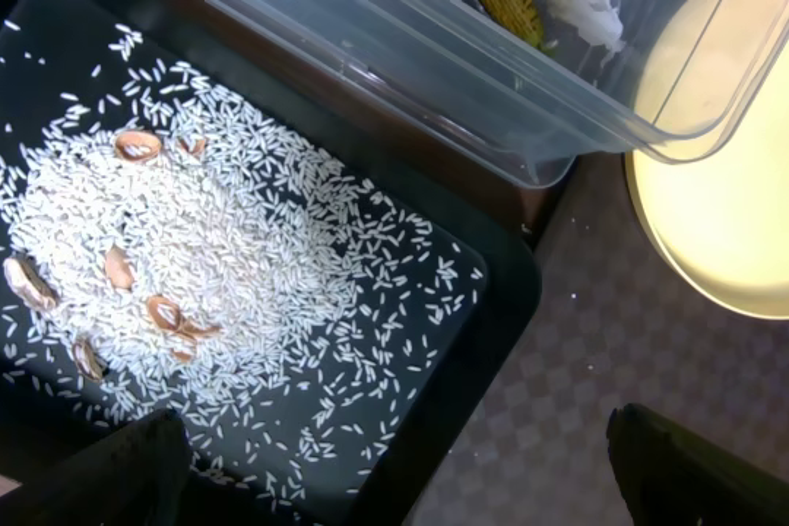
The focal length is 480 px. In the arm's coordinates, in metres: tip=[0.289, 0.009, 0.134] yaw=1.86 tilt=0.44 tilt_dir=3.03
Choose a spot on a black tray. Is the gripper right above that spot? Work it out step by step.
Black tray: at (452, 393)
Going straight down, the gripper lands at: (342, 317)
Error right in the picture ≈ 0.053 m
Error up in the picture ≈ -0.037 m
Picture right, in the arm's axes = (cos(yaw), sin(yaw)) = (cos(1.86), sin(1.86)) = (-0.285, 0.958)
Picture up, in the arm's axes = (-sin(yaw), cos(yaw)) = (-0.958, -0.285)
Move = error right × picture right + error up × picture up = 0.053 × (-0.285, 0.958) + (-0.037) × (-0.958, -0.285) = (0.020, 0.061) m
Goal = tip + move = (0.289, 0.009) + (0.020, 0.061) = (0.309, 0.070) m
Distance to move = √(0.020² + 0.061²) = 0.064 m
Lined up (within 0.02 m)? 0.064 ≥ 0.02, so no
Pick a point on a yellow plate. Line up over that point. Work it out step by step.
Yellow plate: at (750, 211)
Going straight down, the gripper lands at: (342, 317)
Error right in the picture ≈ 0.226 m
Error up in the picture ≈ 0.056 m
Picture right, in the arm's axes = (cos(yaw), sin(yaw)) = (cos(1.86), sin(1.86)) = (-0.285, 0.958)
Picture up, in the arm's axes = (-sin(yaw), cos(yaw)) = (-0.958, -0.285)
Move = error right × picture right + error up × picture up = 0.226 × (-0.285, 0.958) + 0.056 × (-0.958, -0.285) = (-0.118, 0.201) m
Goal = tip + move = (0.289, 0.009) + (-0.118, 0.201) = (0.171, 0.210) m
Distance to move = √((-0.118)² + 0.201²) = 0.233 m
Lined up before the move (within 0.02 m)? 0.233 ≥ 0.02, so no
